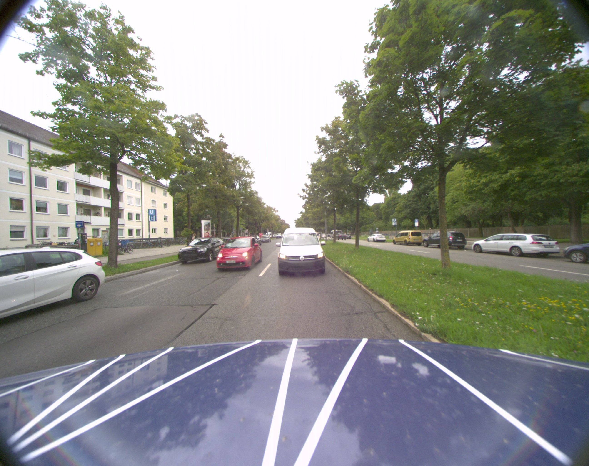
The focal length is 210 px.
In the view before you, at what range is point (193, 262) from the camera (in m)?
12.1

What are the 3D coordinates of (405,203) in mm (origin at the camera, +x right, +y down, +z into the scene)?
(32909, -9539, 62288)

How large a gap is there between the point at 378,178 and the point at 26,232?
35860 millimetres

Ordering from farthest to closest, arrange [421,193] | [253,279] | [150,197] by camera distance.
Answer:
1. [421,193]
2. [150,197]
3. [253,279]

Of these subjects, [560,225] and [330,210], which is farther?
[560,225]

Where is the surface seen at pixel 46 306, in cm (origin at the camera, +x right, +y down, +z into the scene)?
(-550, 156, 456)

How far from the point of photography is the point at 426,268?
25.9ft

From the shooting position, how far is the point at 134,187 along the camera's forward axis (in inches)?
1511

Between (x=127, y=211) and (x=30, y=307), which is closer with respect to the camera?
(x=30, y=307)

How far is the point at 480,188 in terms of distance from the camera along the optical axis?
1897cm

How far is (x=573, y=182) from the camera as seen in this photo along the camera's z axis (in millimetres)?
14084

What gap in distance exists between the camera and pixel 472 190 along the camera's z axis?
20024mm

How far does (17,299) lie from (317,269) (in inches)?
276

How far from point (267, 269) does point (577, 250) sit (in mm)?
14990

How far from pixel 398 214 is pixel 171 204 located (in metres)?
67.6

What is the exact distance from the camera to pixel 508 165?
503cm

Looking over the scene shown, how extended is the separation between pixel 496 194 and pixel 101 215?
50297mm

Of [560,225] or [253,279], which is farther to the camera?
[560,225]

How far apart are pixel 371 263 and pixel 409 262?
207cm

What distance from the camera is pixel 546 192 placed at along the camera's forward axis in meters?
15.2

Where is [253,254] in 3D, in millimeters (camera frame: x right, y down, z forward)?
(-2000, 902, 9726)

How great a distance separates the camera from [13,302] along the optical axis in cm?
402

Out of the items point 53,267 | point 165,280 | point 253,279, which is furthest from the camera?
point 165,280
